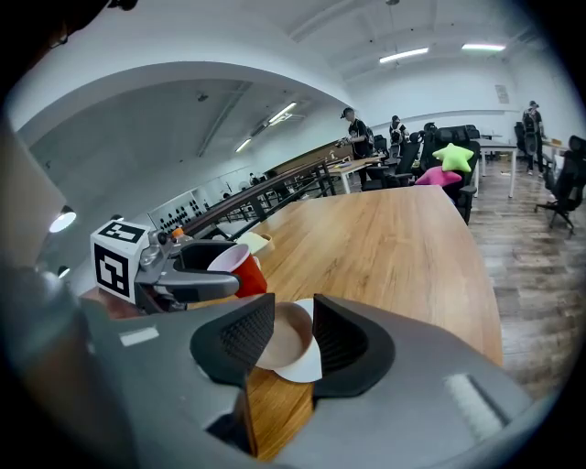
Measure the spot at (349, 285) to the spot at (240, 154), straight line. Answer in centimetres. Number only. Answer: 749.5
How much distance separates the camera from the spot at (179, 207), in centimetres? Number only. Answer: 627.3
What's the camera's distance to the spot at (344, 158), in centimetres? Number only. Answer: 479.0
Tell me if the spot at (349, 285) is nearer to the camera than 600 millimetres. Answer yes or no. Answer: Yes.
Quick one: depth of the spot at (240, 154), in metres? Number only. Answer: 6.117
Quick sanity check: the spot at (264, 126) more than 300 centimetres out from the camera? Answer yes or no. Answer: Yes.
